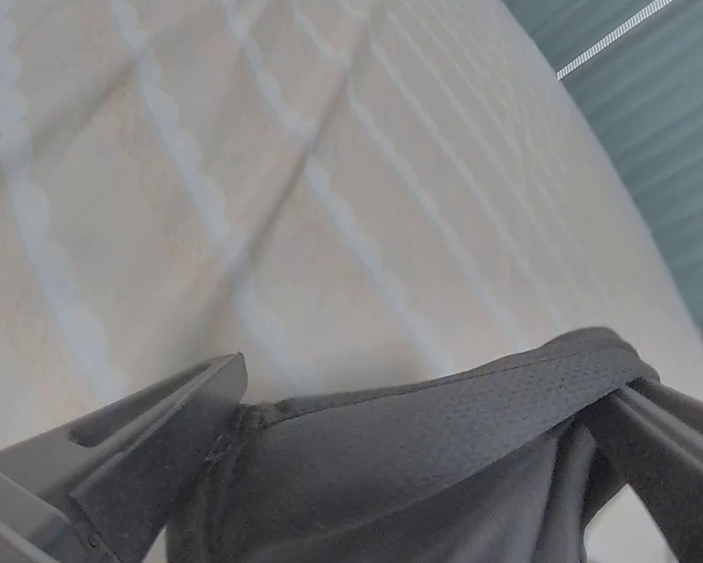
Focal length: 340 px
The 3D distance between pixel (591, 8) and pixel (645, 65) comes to 301 millimetres.
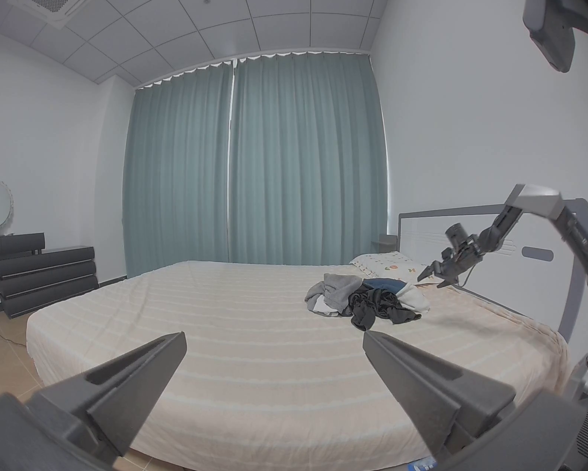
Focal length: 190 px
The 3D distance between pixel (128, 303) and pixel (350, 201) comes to 1981 millimetres.
